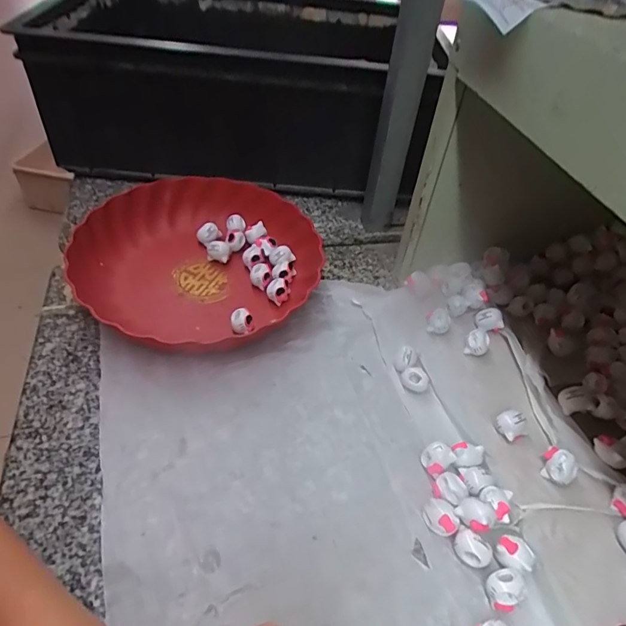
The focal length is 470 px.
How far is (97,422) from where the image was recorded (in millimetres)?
380

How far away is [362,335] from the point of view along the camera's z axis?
471mm

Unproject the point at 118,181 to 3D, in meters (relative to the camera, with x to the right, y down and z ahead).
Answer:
(-0.262, -0.177, 0.628)

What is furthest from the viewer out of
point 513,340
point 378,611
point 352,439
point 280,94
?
point 280,94

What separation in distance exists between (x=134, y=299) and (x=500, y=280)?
379 mm

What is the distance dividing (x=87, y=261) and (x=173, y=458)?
0.753 ft

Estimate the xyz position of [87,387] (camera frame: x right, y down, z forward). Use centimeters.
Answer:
(-19.5, 6.4, 40.2)

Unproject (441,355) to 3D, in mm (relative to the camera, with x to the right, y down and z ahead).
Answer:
(124, 41, 449)

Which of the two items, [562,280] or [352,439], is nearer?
[352,439]

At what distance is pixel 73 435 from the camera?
0.37 meters

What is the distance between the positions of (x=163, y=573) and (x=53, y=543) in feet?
0.26

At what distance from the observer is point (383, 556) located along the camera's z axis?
1.068 feet

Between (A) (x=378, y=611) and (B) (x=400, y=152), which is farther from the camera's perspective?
(B) (x=400, y=152)

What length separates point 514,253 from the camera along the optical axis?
0.53m

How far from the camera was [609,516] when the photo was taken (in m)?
0.34

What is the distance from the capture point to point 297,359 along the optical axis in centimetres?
44.1

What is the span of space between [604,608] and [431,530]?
115 millimetres

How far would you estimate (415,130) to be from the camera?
20.54 inches

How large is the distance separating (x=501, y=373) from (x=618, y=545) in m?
0.15

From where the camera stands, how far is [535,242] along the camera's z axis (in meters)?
0.52

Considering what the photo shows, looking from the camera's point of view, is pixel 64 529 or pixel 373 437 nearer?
pixel 64 529

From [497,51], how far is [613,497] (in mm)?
333

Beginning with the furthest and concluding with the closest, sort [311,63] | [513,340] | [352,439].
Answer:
[311,63] > [513,340] > [352,439]
